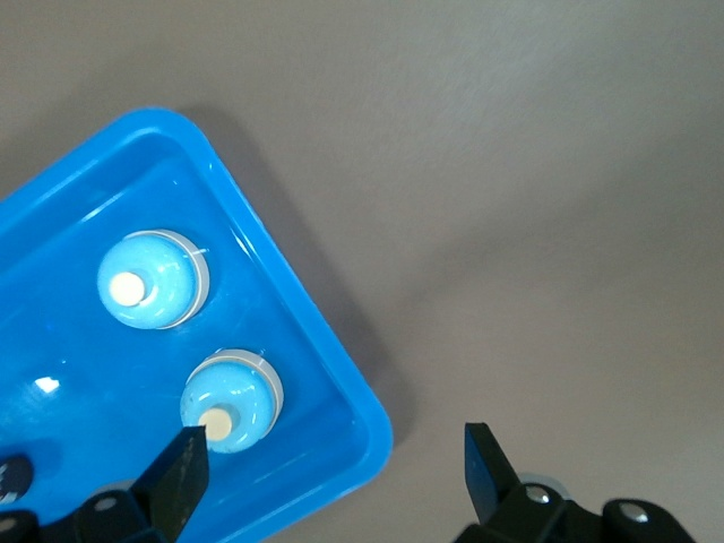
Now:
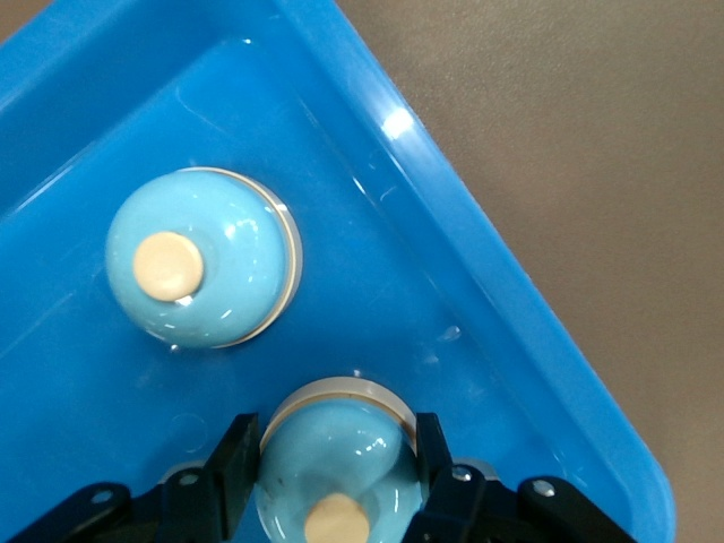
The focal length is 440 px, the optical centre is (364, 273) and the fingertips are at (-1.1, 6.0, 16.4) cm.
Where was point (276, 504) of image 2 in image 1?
[188, 410]
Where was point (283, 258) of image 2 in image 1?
[193, 282]
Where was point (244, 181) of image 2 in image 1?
[174, 240]
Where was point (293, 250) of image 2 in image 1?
[200, 278]
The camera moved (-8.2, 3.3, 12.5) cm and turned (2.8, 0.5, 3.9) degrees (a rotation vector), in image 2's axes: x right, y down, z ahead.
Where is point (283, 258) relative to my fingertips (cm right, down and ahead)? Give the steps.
In image 1: (193, 282)
Lens distortion: small
With the camera's turn undone = (193, 282) rotated by (-2.8, -0.5, -3.9) degrees = (190, 315)
Shift in x = 190 - 283 = -93 px
Pixels from centre = 190 - 364 = -174 px
Depth = (focal length * move right - pixels from centre * move ahead) / shift = (440 * (-8.2) - (-174) * 12.5) / (-93) = (-3608 - (-2175)) / (-93) = -1433 / (-93) = 15.4 cm
Right of the camera = (x - centre x) * depth / focal length = (283 - 364) * 15.4 / 440 = -2.8 cm
Down from the camera = (y - centre y) * depth / focal length = (258 - 273) * 15.4 / 440 = -0.5 cm
Offset = (right, down, depth) - fingertips = (-2.8, -0.5, 15.4) - (-1.1, 6.0, 16.4) = (-1.7, -6.5, -1.0) cm
Between the fingers? no
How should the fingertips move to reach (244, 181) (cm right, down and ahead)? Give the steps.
In image 1: (174, 240)
Lens distortion: small
With the camera's turn undone = (174, 240) rotated by (-2.8, -0.5, -3.9) degrees = (169, 275)
Shift in y = 275 - 181 = 94 px
Pixels from centre = 275 - 273 = 2 px
Depth = (focal length * move down - pixels from centre * move ahead) / shift = (440 * 3.3 - 2 * 12.5) / 94 = (1452 - 25) / 94 = 1427 / 94 = 15.2 cm
Right of the camera = (x - centre x) * depth / focal length = (244 - 364) * 15.2 / 440 = -4.1 cm
Down from the camera = (y - centre y) * depth / focal length = (181 - 273) * 15.2 / 440 = -3.2 cm
Offset = (right, down, depth) - fingertips = (-4.1, -3.2, 15.2) - (-1.1, 6.0, 16.4) = (-3.0, -9.2, -1.2) cm
Between the fingers? no
